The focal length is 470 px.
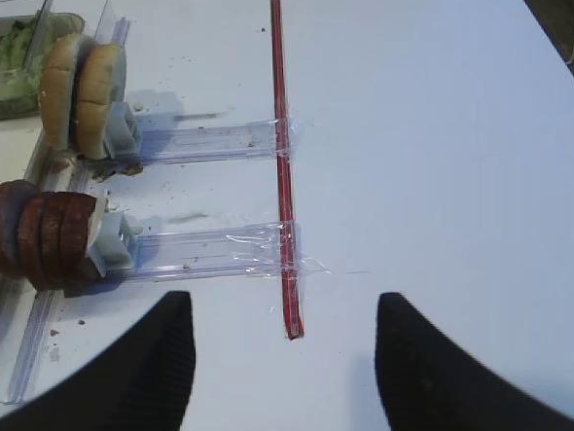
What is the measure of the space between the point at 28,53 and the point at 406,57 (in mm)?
350

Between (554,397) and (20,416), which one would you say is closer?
(20,416)

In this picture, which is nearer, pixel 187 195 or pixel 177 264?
pixel 177 264

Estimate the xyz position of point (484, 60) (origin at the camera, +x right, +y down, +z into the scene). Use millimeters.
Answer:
(189, -148, 454)

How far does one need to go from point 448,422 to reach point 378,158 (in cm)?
32.8

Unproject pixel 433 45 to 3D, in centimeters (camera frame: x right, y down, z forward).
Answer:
(14.6, -17.0, 47.1)

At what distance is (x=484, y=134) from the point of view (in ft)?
1.31

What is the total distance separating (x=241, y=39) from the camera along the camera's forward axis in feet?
1.61

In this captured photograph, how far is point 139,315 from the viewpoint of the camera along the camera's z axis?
0.32 metres

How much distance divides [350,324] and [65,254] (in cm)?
18.1

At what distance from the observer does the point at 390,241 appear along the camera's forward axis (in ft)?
1.12

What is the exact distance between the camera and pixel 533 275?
322mm

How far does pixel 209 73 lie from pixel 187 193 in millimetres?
148

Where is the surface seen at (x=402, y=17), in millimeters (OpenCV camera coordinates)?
(122, -210, 500)

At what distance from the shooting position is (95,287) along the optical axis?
13.04 inches

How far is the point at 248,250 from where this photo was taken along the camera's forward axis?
343mm

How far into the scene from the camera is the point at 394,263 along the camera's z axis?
332mm

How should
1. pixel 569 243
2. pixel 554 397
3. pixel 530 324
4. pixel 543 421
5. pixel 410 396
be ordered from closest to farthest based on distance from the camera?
pixel 543 421 → pixel 410 396 → pixel 554 397 → pixel 530 324 → pixel 569 243

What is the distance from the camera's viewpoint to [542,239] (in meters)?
0.34

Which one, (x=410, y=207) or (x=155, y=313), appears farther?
(x=410, y=207)

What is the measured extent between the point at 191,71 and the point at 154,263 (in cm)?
21.5

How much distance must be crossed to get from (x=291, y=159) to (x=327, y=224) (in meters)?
0.07

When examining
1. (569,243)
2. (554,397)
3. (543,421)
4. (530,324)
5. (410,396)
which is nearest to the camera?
(543,421)
